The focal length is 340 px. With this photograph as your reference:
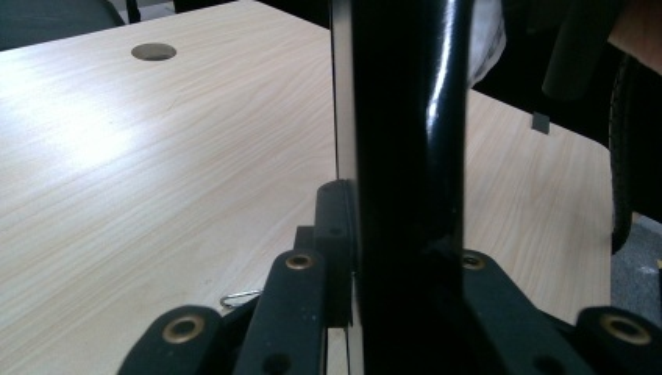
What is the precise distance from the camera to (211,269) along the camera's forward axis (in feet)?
0.721

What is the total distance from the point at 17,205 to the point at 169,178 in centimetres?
9.6

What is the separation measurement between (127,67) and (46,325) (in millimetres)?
293

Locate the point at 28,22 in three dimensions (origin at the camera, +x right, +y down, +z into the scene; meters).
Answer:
(-0.784, -0.428, 0.875)

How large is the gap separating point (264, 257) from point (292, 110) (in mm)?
187

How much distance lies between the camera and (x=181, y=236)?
0.233 m

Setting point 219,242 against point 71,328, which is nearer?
point 71,328

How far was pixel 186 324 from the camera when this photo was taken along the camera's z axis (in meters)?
0.063

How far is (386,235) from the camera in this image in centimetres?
6.0

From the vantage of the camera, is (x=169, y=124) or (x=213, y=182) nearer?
(x=213, y=182)

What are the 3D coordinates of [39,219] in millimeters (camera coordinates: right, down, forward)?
(-196, 21, 226)

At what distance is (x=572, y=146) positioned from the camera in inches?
15.89

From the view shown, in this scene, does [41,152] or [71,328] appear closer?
[71,328]

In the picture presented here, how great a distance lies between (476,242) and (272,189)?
17.0cm

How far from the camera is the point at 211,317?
0.209 feet

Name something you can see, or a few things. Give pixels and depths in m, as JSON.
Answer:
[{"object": "round dark grommet", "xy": [152, 52], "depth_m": 0.408}]

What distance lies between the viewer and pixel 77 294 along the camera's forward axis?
0.640 feet

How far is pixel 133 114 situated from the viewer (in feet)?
1.044
